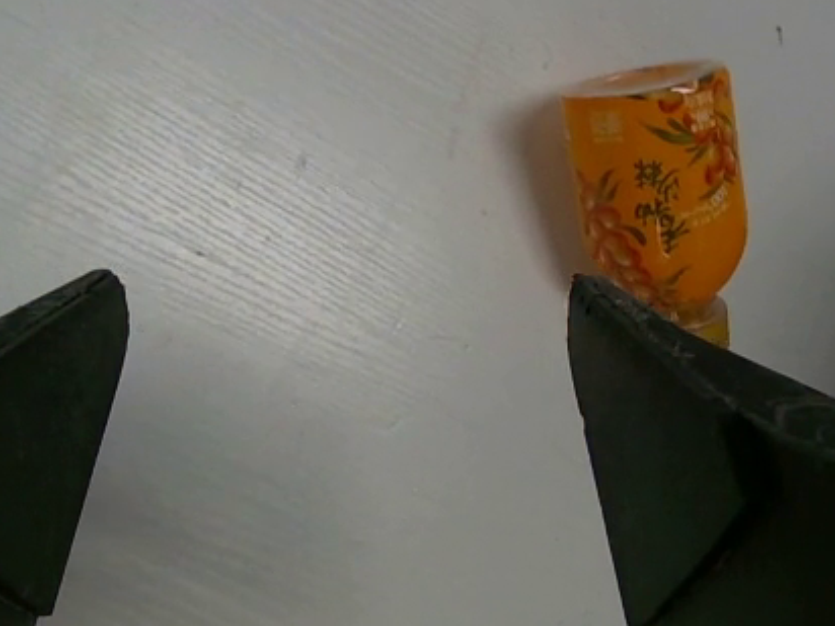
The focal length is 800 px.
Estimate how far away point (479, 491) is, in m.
0.313
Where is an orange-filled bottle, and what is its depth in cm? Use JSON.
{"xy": [651, 132], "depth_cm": 28.0}
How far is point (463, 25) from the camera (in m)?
0.335
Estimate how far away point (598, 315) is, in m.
0.128
